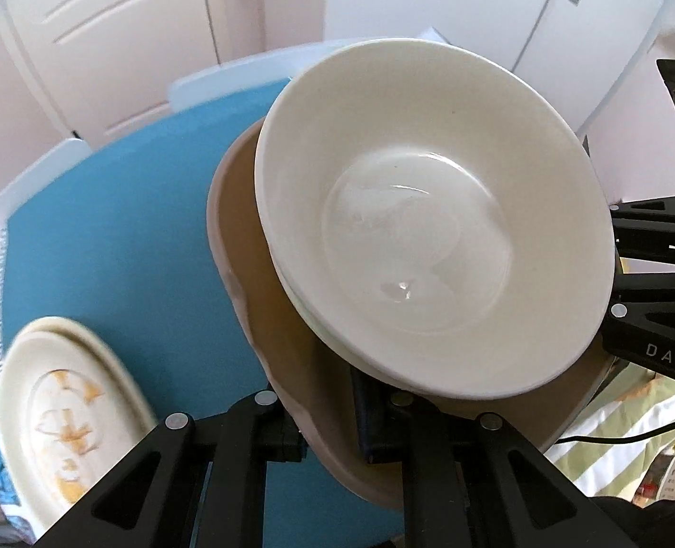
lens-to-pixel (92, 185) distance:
225 mm.
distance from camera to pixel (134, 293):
189 mm.
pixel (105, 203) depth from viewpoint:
217 mm.
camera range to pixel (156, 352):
175 mm.
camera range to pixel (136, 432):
146 mm.
